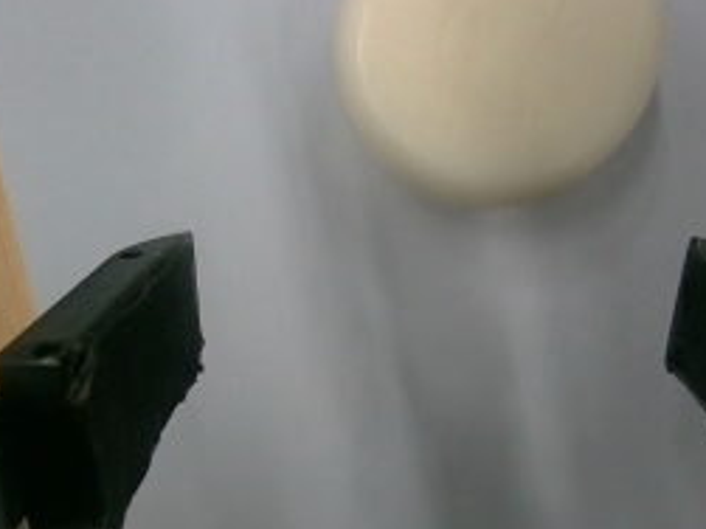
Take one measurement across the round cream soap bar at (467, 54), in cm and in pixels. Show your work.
Actual size ≈ 6.2 cm
Edges: (338, 54), (659, 54)
Apparent size = 659 - 338 = 321 px
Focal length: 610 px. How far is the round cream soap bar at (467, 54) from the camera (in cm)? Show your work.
Distance from the camera = focal length × actual size / apparent size = 610 × 6.2 / 321 = 11.8 cm
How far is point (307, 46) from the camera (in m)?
0.152
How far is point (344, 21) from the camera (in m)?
0.121
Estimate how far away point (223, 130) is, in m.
0.155
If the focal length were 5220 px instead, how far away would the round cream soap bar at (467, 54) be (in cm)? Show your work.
Distance from the camera = focal length × actual size / apparent size = 5220 × 6.2 / 321 = 100.8 cm
